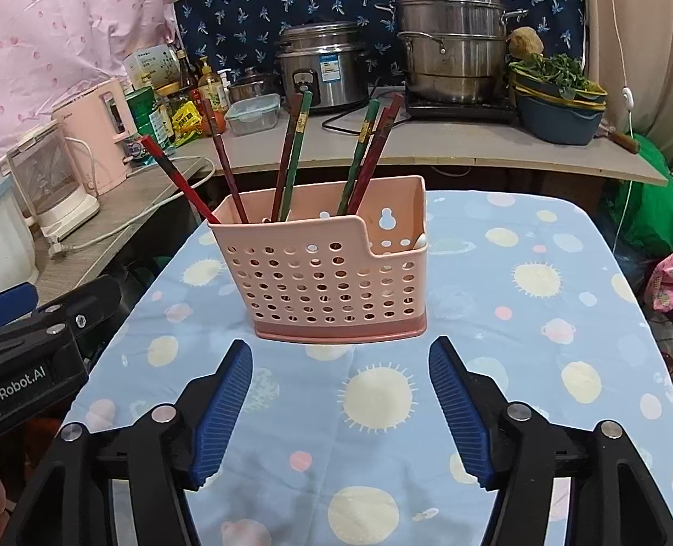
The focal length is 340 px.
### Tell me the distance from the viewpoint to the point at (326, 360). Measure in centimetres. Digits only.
33.1

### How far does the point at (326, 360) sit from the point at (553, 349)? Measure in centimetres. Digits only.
23.2

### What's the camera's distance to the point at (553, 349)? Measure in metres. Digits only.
0.284

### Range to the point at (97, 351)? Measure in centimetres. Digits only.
54.4

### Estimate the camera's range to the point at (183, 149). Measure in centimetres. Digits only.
84.6

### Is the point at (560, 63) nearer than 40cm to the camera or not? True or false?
False.

